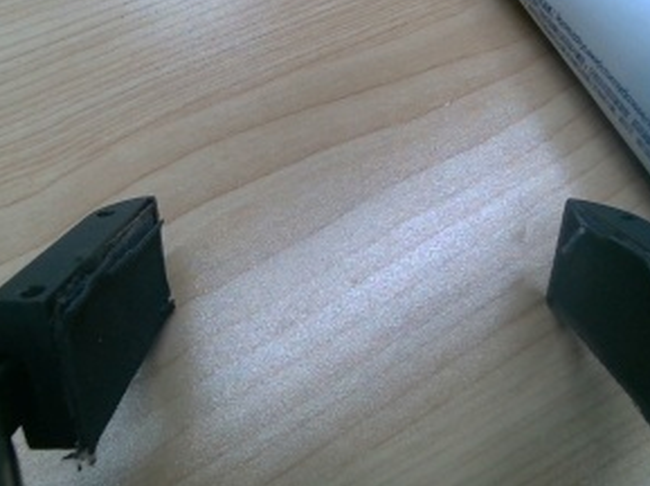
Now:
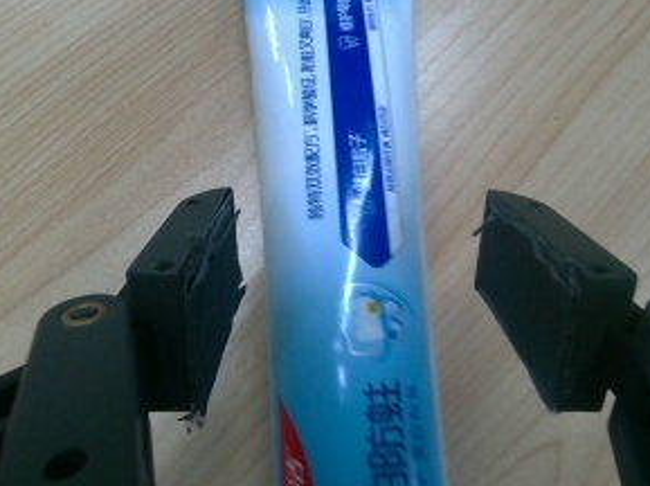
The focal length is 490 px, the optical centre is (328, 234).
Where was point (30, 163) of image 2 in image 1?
[320, 4]
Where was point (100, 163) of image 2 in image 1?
[389, 18]
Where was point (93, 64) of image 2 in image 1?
out of view
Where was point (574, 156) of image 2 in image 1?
out of view
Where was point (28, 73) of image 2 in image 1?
out of view
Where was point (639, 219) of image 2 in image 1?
out of view
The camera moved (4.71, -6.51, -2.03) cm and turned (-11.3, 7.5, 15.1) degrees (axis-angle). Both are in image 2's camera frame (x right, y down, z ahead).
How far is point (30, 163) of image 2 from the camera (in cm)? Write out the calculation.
Match in image 1: (320, 4)
Lens distortion: small
Corrected for the turn = (320, 4) rotated by (11.3, -7.5, -15.1) degrees = (168, -112)
Shift in y = -112 − 163 = -275 px
Pixels from centre = -112 − 234 = -346 px
Depth = (focal length × move down − pixels from centre × move ahead) / shift = (490 × (-6.51) − (-346) × (-2.03)) / (-275) = (-3189.9 − 702.38) / (-275) = -3892.28 / (-275) = 14.2 cm
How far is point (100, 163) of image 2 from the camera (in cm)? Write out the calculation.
Match in image 1: (389, 18)
Lens distortion: small
Corrected for the turn = (389, 18) rotated by (11.3, -7.5, -15.1) degrees = (250, -110)
Shift in y = -110 − 163 = -273 px
Pixels from centre = -110 − 234 = -344 px
Depth = (focal length × move down − pixels from centre × move ahead) / shift = (490 × (-6.51) − (-344) × (-2.03)) / (-273) = (-3189.9 − 698.32) / (-273) = -3888.22 / (-273) = 14.2 cm
